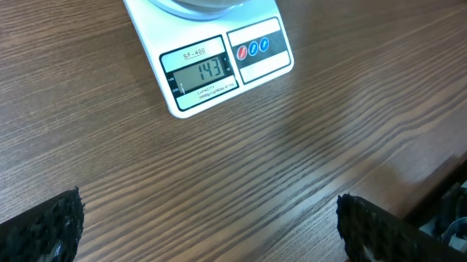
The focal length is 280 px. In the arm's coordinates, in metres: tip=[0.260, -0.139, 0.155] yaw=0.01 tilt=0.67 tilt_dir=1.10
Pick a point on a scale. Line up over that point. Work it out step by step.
Scale: pixel (219, 51)
Spot straight below the gripper: (151, 168)
Error right in the picture: about 0.058 m
Error up in the picture: about 0.112 m
Picture right, in the arm's axes = (cos(yaw), sin(yaw)) = (cos(0.01), sin(0.01)) = (1.000, 0.010)
Picture up, in the arm's axes = (-sin(yaw), cos(yaw)) = (-0.010, 1.000)
Move = error right * picture right + error up * picture up = 0.058 * (1.000, 0.010) + 0.112 * (-0.010, 1.000) = (0.057, 0.113) m
New position = tip + move = (0.260, -0.139) + (0.057, 0.113) = (0.317, -0.026) m
Distance to move = sqrt(0.057^2 + 0.113^2) = 0.127 m
Lined up before moving (within 0.02 m)? 0.127 >= 0.02, so no
